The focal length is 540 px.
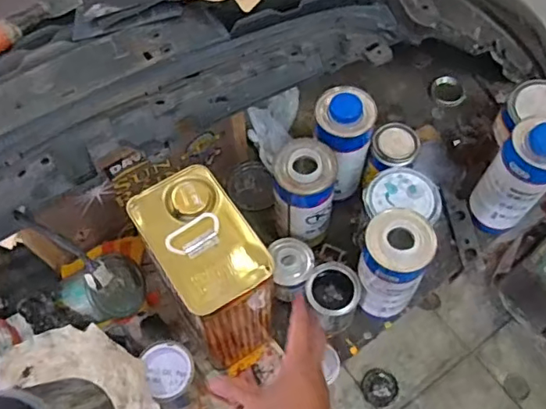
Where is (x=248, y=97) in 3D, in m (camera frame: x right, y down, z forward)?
(-0.032, -0.141, 0.714)

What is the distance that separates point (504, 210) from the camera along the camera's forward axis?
2.665 feet

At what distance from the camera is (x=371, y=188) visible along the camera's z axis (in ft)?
2.520

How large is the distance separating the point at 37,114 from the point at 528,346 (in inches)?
56.16

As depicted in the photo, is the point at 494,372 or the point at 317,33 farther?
the point at 494,372

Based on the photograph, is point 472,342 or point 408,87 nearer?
point 408,87

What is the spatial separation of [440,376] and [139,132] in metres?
1.149

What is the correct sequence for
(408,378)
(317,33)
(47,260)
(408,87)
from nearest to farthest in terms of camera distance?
(317,33) < (47,260) < (408,87) < (408,378)

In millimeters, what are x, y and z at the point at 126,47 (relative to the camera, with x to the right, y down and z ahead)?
(-182, -196, 674)

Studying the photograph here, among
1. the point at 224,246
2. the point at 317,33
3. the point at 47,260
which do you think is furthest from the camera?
the point at 47,260

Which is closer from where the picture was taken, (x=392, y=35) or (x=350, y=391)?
(x=392, y=35)

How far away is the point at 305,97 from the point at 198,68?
0.381 meters

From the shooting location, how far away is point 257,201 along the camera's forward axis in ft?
2.995

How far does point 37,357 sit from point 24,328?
0.728 ft

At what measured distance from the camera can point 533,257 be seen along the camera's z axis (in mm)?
1413

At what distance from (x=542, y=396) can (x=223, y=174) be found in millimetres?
1147

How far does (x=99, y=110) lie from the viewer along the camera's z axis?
0.649 metres

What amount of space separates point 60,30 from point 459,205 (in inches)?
25.67

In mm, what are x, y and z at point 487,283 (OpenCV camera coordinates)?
(626, 232, 1586)

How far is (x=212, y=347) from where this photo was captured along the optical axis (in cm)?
76.9

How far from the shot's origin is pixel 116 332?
2.611ft

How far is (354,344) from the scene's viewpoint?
2.608 feet

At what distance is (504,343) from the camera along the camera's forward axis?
1533mm
